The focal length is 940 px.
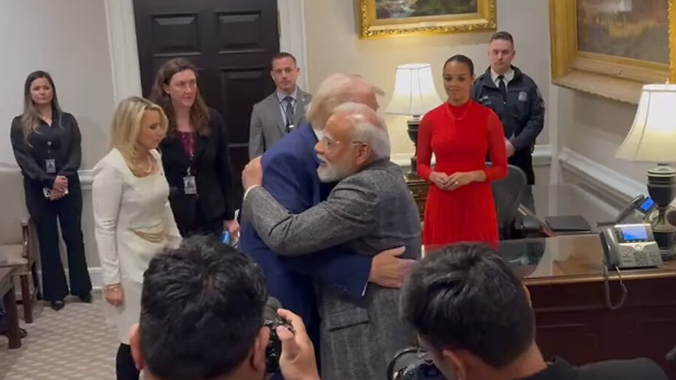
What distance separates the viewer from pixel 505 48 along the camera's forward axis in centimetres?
612

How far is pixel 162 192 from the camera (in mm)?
4056

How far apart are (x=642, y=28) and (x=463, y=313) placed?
11.9 feet

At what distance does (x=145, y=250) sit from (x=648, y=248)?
6.95 feet

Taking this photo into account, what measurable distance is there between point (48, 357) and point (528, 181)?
10.7 ft

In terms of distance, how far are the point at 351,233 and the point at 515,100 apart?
384 centimetres

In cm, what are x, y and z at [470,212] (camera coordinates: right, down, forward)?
(69, 12, 489)

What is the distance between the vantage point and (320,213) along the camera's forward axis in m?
2.57

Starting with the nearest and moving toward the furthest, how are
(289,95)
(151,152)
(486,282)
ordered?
1. (486,282)
2. (151,152)
3. (289,95)

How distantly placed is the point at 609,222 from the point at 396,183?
9.86 ft

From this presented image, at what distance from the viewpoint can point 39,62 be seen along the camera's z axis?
6661 millimetres

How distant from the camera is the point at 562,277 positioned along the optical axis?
3.88 m

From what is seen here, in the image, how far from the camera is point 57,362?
17.7ft

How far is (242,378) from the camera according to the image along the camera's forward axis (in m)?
1.57

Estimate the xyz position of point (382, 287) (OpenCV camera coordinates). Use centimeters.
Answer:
(13, 28, 267)

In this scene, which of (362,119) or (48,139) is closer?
(362,119)

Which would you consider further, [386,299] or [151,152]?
[151,152]

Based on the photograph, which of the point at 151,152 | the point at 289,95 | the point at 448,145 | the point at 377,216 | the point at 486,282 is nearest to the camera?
the point at 486,282

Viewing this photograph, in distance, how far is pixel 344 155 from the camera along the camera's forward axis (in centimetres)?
264

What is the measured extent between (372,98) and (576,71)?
11.4 feet

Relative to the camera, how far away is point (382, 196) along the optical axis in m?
2.61

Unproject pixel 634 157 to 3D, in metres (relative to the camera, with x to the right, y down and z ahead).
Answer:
(1.22, -0.14, 3.82)
